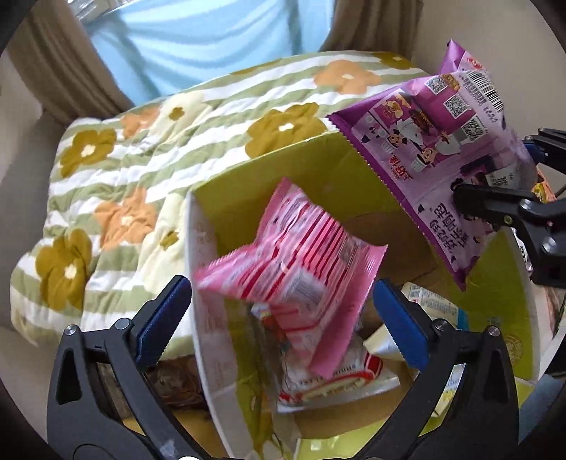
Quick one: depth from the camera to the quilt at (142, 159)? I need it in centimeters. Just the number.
66.4

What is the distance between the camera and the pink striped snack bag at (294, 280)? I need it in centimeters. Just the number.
13.2

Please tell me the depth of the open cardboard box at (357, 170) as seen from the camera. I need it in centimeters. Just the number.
21.4

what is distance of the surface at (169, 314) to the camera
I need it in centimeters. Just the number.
8.2

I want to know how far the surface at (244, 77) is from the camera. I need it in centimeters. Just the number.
79.2

